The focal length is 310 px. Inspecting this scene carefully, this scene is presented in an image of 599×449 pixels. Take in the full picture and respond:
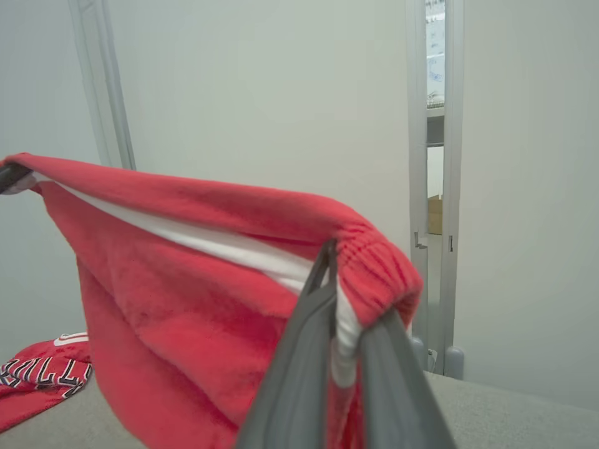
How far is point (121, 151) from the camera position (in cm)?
110.7

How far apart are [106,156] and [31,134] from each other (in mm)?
202

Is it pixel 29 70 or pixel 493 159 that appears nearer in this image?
pixel 493 159

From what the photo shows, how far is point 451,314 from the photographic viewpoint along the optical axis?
2.124ft

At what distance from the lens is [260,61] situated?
77.8 centimetres

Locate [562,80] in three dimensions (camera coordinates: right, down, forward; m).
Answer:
(0.441, -0.244, 0.460)

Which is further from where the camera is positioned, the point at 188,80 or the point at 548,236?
the point at 188,80

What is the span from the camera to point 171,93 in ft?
3.185

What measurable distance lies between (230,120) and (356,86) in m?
0.378

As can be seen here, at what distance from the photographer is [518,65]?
1.609 feet

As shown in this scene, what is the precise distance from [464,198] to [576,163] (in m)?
0.192

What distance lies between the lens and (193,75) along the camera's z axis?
2.978 ft

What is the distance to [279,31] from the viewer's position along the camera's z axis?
732mm

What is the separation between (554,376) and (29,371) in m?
0.906

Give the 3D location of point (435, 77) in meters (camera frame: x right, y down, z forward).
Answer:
(0.266, -0.288, 0.571)

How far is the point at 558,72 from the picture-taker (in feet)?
1.512

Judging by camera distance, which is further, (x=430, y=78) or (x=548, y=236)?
(x=430, y=78)

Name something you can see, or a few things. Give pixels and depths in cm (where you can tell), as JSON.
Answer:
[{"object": "gathered elastic", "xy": [184, 280]}, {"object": "jersey", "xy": [29, 381], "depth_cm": 46.6}]
